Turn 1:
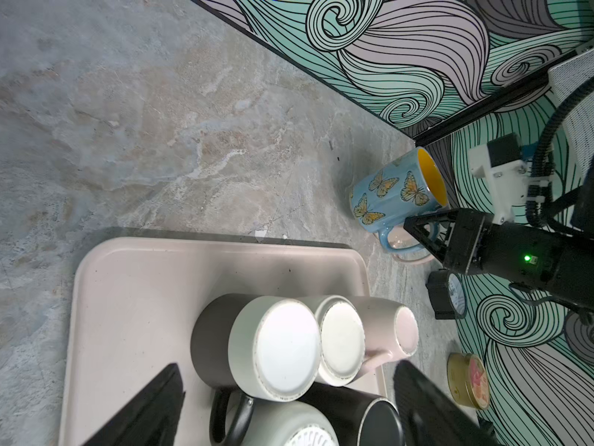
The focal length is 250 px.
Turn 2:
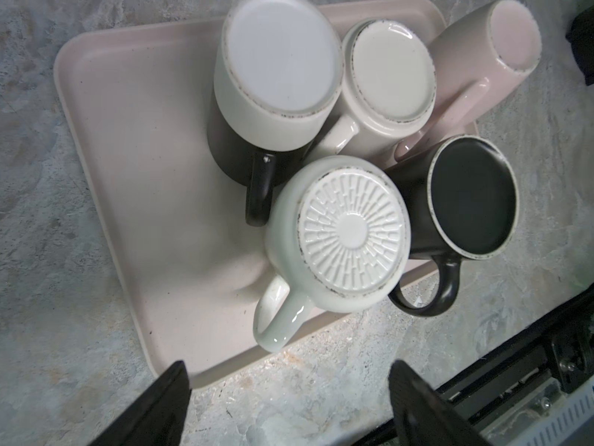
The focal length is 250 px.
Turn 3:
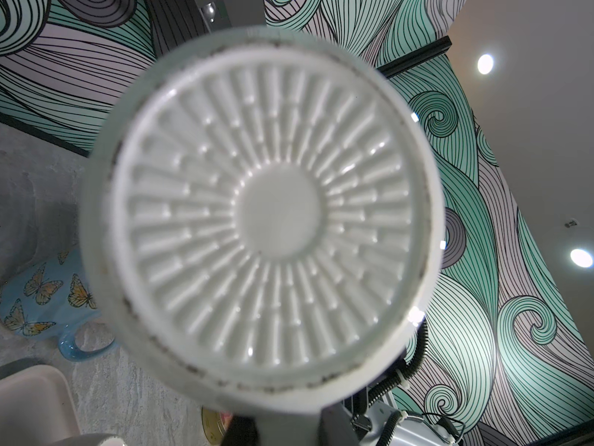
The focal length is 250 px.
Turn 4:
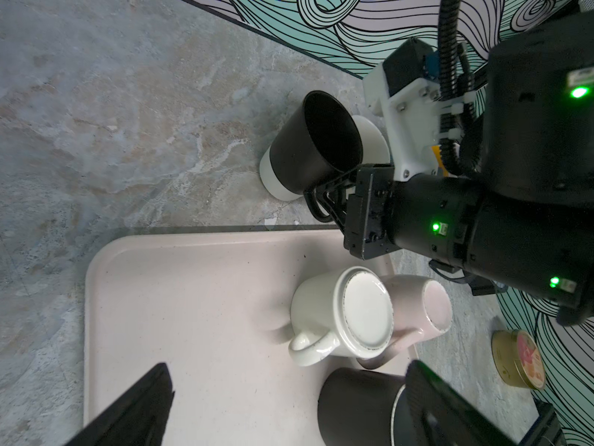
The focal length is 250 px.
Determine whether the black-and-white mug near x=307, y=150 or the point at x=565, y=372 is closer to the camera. the black-and-white mug near x=307, y=150
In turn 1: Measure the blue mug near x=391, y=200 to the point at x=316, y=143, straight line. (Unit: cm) approximately 17.4 cm
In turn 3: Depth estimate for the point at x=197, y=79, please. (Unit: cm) approximately 6.1 cm
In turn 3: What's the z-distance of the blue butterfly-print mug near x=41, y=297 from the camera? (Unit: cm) approximately 25.8 cm
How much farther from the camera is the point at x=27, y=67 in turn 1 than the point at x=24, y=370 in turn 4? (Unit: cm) 4.9 cm
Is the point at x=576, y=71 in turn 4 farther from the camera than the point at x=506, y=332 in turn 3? no
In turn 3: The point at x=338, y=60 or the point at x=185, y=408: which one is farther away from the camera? the point at x=185, y=408
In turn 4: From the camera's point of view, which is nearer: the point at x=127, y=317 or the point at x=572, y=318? the point at x=572, y=318
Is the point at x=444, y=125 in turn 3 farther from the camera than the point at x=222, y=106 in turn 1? yes
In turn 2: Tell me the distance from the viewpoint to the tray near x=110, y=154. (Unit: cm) approximately 19.2 cm
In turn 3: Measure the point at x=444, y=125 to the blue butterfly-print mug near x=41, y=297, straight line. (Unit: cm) approximately 93.0 cm
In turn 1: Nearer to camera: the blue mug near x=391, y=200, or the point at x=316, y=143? the blue mug near x=391, y=200
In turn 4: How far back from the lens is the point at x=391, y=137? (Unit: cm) approximately 19.2 cm
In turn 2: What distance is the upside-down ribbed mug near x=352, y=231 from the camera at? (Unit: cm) approximately 15.2 cm
